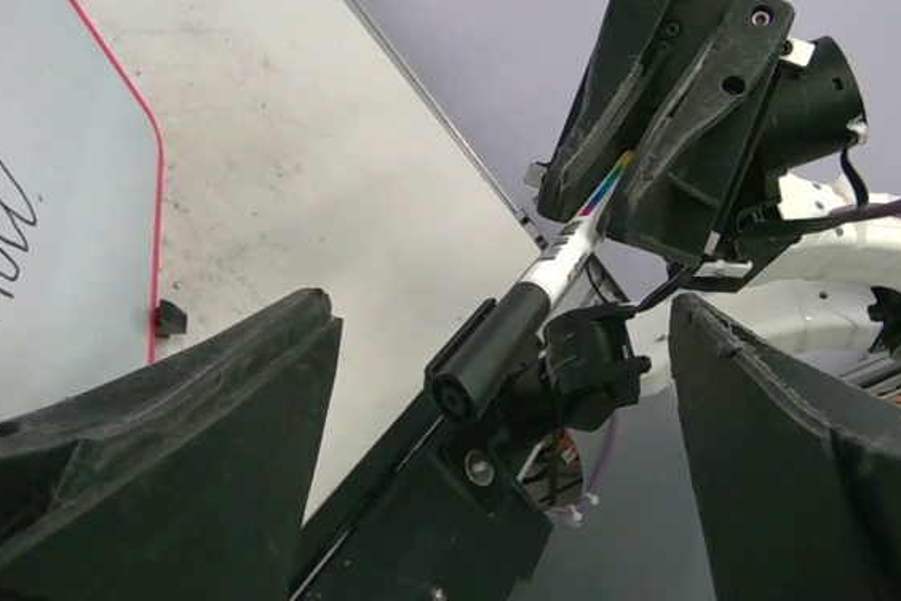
The distance separating the whiteboard seen at column 0, row 122 from the fingertips is 28.7 cm.
